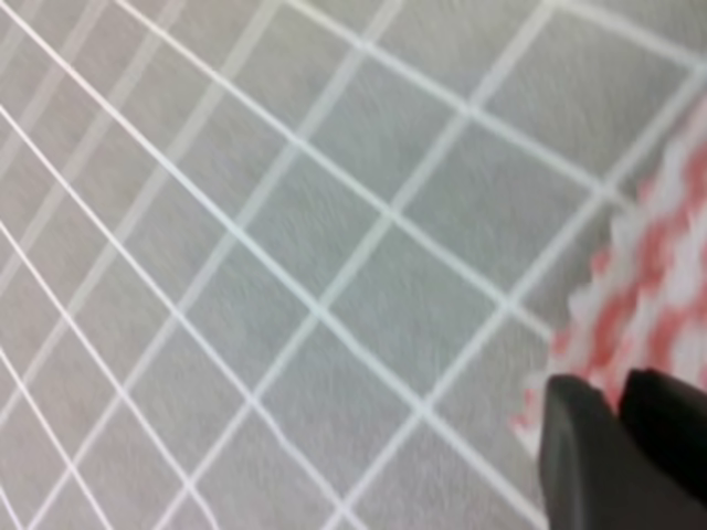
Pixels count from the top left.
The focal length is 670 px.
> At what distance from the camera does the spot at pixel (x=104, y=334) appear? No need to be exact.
about 27 cm
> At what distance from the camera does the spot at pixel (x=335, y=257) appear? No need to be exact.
about 22 cm
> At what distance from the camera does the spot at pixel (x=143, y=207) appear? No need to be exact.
about 27 cm
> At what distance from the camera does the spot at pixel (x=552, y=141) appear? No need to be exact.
about 19 cm
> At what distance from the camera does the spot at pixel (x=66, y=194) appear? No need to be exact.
about 30 cm
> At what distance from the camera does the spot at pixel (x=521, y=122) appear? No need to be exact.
about 19 cm
